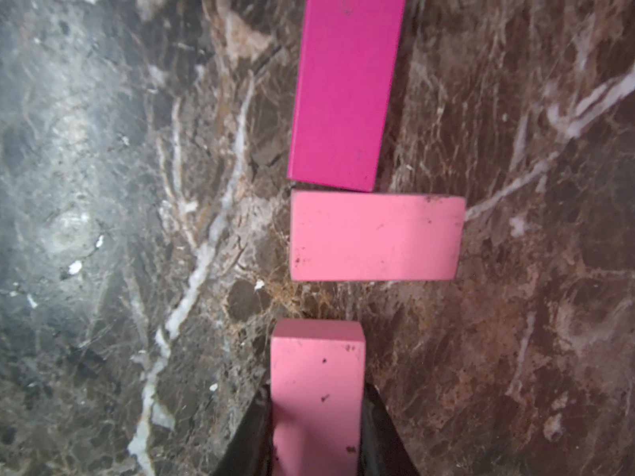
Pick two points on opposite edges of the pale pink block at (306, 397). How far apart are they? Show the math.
Physical size: about 2.8 cm
Edges: (271, 397), (362, 397)
Size in pixels = 362 - 271 = 91 px
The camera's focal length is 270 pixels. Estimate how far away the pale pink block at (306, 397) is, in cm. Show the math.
Depth = focal length * physical size / size in pixels = 270 * 2.8 / 91 = 8.3 cm
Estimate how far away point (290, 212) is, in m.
0.09
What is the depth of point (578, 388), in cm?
13.9
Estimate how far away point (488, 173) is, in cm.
10.8
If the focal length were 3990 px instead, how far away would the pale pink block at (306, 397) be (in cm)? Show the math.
Depth = focal length * physical size / size in pixels = 3990 * 2.8 / 91 = 122.8 cm
